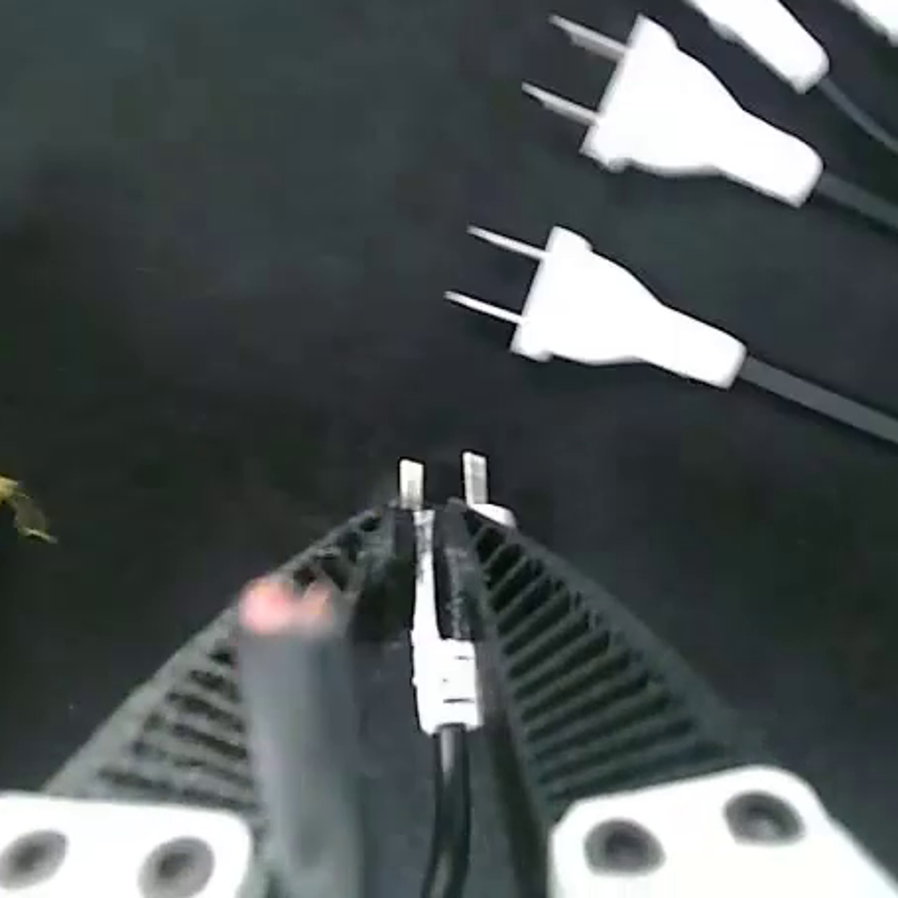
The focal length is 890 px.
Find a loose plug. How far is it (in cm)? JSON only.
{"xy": [619, 316], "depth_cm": 16.5}
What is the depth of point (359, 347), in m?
0.171
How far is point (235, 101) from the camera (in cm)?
16.8
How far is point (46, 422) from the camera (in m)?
0.173
